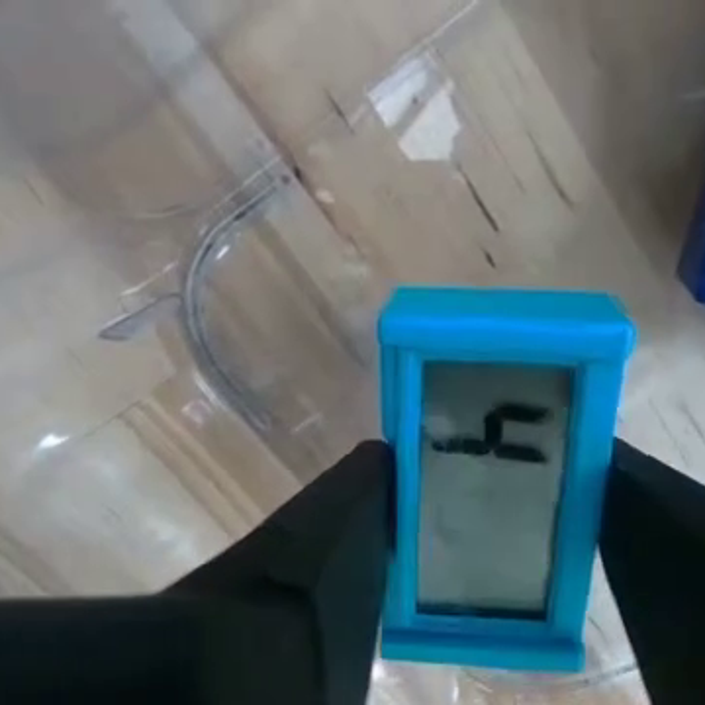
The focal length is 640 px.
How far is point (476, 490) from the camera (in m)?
0.098
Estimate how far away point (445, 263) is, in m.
0.119
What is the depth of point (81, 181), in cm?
11.8
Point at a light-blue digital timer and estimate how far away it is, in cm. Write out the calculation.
Position in the image: (504, 470)
Endpoints: (495, 666), (508, 290)
Span in the image = √((508 − 495)² + (666 − 290)²) = 376 px
Real span ≈ 6.1 cm
Distance from the camera = focal length × real span / span in the image = 640 × 6.1 / 376 = 10.4 cm
